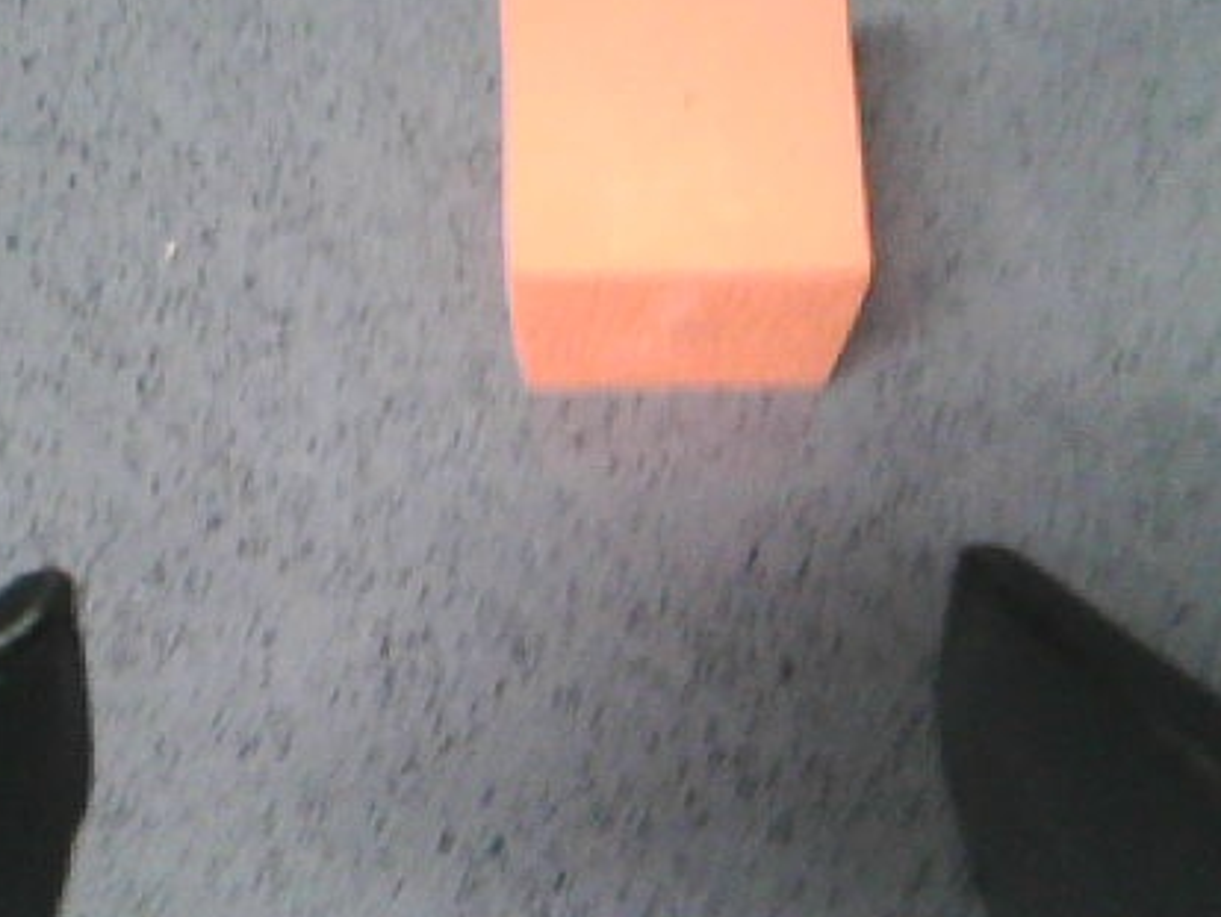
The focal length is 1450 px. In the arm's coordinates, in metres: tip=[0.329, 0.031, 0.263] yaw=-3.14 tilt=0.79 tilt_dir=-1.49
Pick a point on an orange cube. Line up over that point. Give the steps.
Orange cube: at (685, 190)
Going straight down, the gripper lands at: (613, 818)
Error right in the picture ≈ 0.018 m
Error up in the picture ≈ 0.092 m
Picture right, in the arm's axes = (cos(yaw), sin(yaw)) = (cos(-3.14), sin(-3.14)) = (-1.000, -0.002)
Picture up, in the arm's axes = (-sin(yaw), cos(yaw)) = (0.002, -1.000)
Move = error right · picture right + error up · picture up = 0.018 · (-1.000, -0.002) + 0.092 · (0.002, -1.000) = (-0.018, -0.092) m
New position = tip + move = (0.329, 0.031) + (-0.018, -0.092) = (0.311, -0.061) m
Distance to move = √((-0.018)² + (-0.092)²) = 0.094 m
Lined up already (within 0.02 m)? 0.094 ≥ 0.02, so no
